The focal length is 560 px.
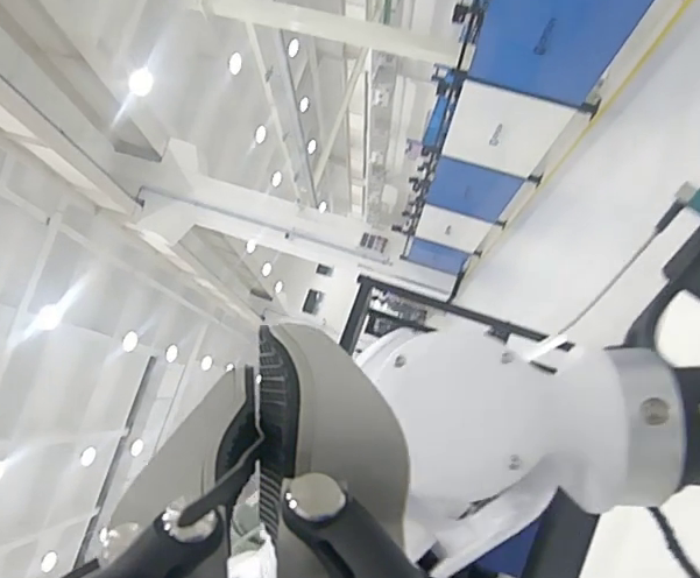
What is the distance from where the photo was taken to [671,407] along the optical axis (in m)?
0.26

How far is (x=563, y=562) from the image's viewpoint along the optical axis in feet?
4.59

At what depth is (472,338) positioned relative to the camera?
0.861 feet

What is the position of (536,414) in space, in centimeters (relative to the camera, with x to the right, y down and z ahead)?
(8.0, 5.4, 25.0)

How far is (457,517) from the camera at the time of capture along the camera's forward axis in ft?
0.89

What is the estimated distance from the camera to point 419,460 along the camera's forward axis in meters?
0.24

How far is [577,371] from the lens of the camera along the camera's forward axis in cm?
27.2

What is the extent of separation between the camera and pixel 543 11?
430.4 centimetres

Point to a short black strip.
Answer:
[225,485]

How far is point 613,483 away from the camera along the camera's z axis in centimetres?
25.6
